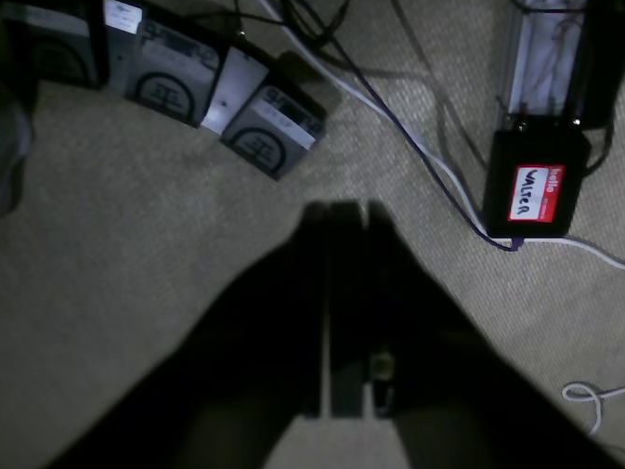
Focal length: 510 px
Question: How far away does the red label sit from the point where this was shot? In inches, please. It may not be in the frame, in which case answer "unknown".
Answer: 22.8

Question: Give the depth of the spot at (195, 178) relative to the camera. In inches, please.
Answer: 28.3

